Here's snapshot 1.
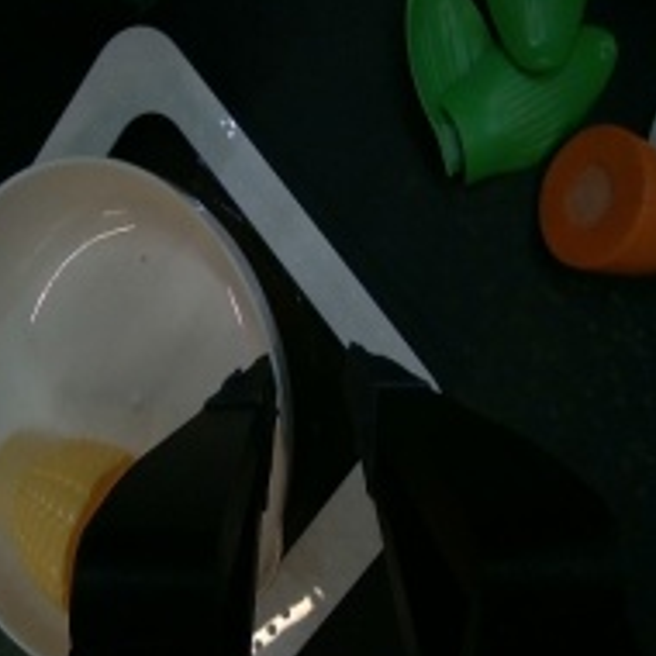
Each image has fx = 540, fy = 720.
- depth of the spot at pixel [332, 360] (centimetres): 17.2
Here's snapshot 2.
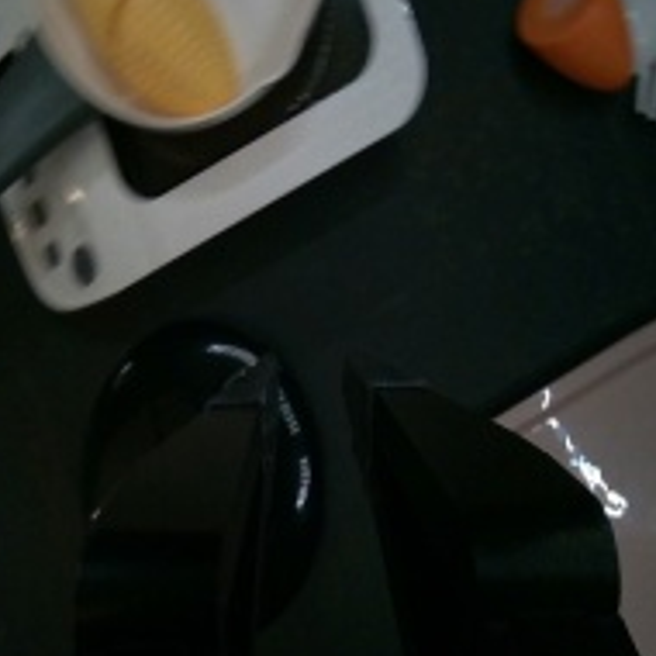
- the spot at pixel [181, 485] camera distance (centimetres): 8.3
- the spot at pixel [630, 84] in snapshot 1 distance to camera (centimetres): 19.1
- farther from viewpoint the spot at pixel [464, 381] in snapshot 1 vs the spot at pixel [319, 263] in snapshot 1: spot at pixel [464, 381] in snapshot 1
